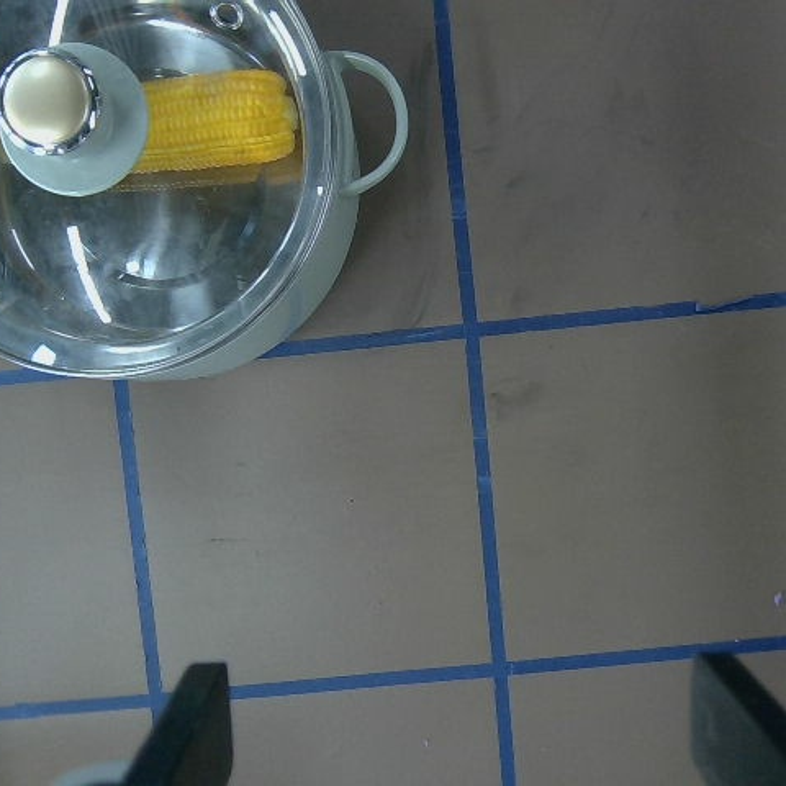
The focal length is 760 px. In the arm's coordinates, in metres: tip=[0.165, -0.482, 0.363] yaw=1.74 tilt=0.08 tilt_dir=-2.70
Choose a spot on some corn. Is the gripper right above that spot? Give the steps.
Corn: pixel (228, 118)
Spot straight below the gripper: (430, 471)
Offset right in the image ~ -0.107 m
Offset up in the image ~ 0.205 m
Image right, in the arm's axes = (cos(yaw), sin(yaw)) = (cos(1.74), sin(1.74)) = (-0.168, 0.986)
Image up, in the arm's axes = (-sin(yaw), cos(yaw)) = (-0.986, -0.168)
Move = offset right * image right + offset up * image up = -0.107 * (-0.168, 0.986) + 0.205 * (-0.986, -0.168) = (-0.184, -0.140) m
New position = tip + move = (0.165, -0.482) + (-0.184, -0.140) = (-0.019, -0.622) m
Distance to move = sqrt((-0.184)**2 + (-0.140)**2) = 0.231 m
Lined up (within 0.02 m)? 0.231 >= 0.02, so no
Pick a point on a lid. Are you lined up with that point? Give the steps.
Lid: pixel (126, 279)
Spot straight below the gripper: (430, 471)
Offset right in the image ~ -0.169 m
Offset up in the image ~ 0.121 m
Image right, in the arm's axes = (cos(yaw), sin(yaw)) = (cos(1.74), sin(1.74)) = (-0.168, 0.986)
Image up, in the arm's axes = (-sin(yaw), cos(yaw)) = (-0.986, -0.168)
Move = offset right * image right + offset up * image up = -0.169 * (-0.168, 0.986) + 0.121 * (-0.986, -0.168) = (-0.091, -0.187) m
New position = tip + move = (0.165, -0.482) + (-0.091, -0.187) = (0.074, -0.669) m
Distance to move = sqrt((-0.091)**2 + (-0.187)**2) = 0.208 m
Lined up (within 0.02 m)? 0.208 >= 0.02, so no
